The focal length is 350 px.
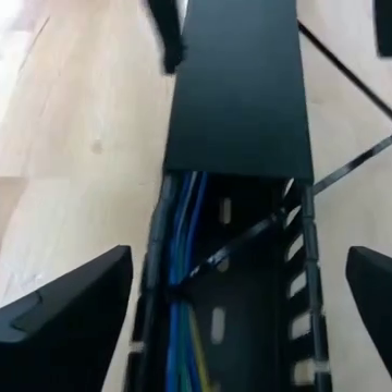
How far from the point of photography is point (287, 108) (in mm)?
123

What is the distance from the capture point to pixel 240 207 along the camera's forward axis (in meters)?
0.141

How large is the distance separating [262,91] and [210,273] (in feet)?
0.233

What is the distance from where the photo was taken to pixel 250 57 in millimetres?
134

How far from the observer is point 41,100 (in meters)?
0.183

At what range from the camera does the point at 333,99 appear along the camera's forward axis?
187 millimetres

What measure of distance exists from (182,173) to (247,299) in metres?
0.056

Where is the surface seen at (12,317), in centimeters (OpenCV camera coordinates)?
(-3.3, 2.2, 6.3)

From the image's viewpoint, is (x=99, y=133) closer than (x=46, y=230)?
No

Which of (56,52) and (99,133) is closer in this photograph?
(99,133)

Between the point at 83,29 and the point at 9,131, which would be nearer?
the point at 9,131

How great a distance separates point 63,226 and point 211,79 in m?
0.086

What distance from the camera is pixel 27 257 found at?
14.4cm

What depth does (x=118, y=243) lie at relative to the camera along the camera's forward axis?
147mm

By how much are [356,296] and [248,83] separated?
80 millimetres

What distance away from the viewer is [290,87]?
0.128 meters

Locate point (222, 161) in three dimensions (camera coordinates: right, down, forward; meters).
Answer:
(0.009, -0.011, 0.112)
